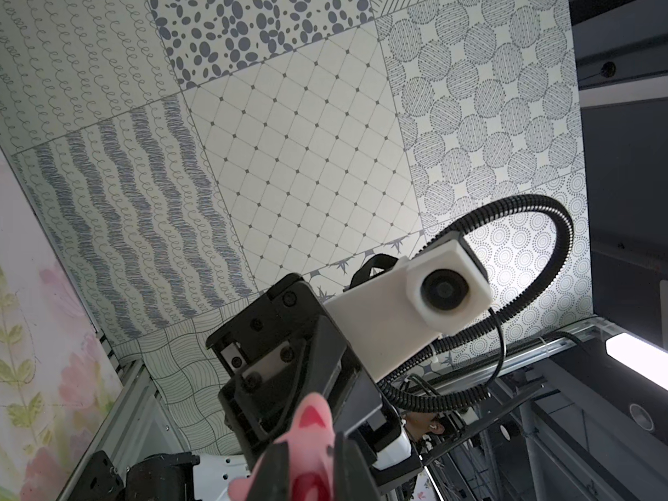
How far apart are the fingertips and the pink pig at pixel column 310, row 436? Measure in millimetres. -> Roughly 6 mm.
